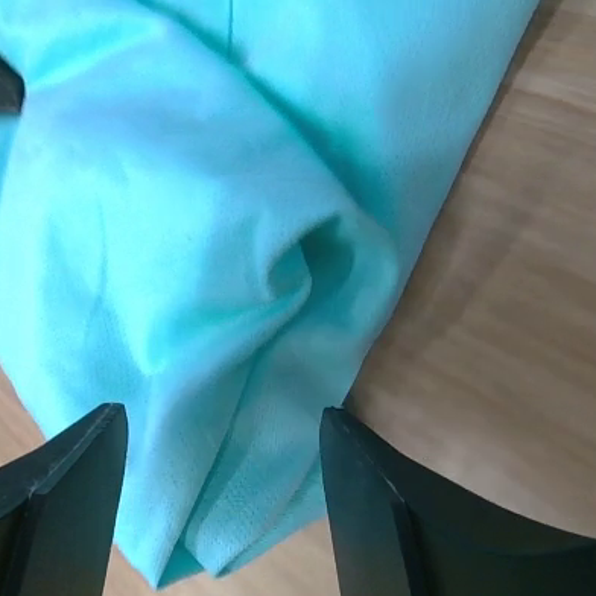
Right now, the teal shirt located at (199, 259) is 4.0 cm from the gripper tips.
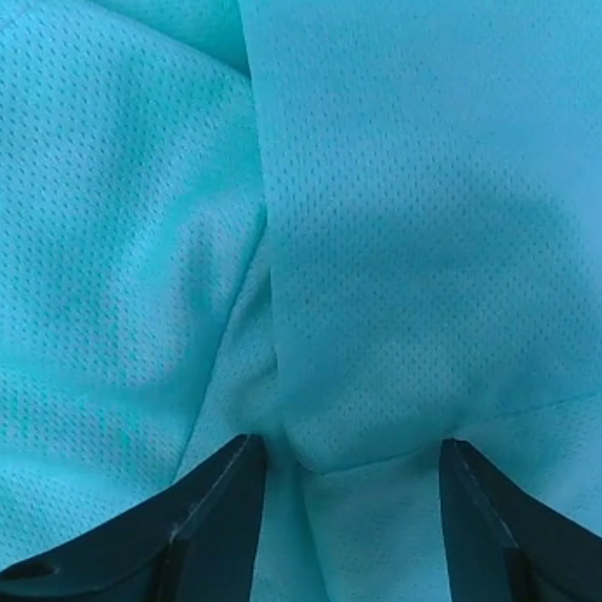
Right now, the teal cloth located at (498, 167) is 6.8 cm from the gripper tips.
